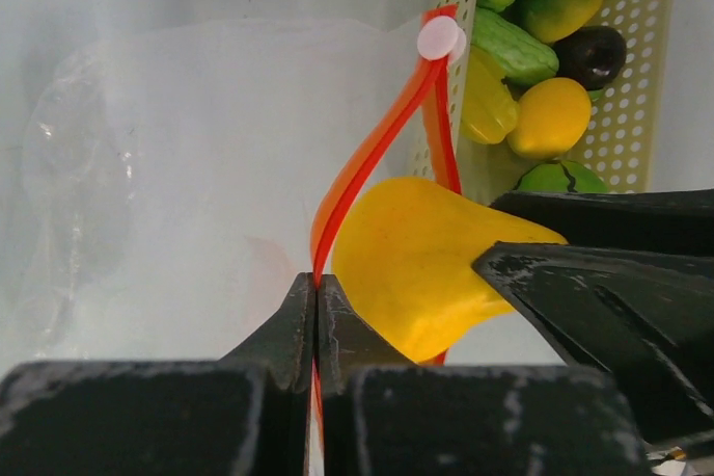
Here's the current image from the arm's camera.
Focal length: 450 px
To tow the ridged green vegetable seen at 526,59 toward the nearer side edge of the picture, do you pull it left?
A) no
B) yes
A
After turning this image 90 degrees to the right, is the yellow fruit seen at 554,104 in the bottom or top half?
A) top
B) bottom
B
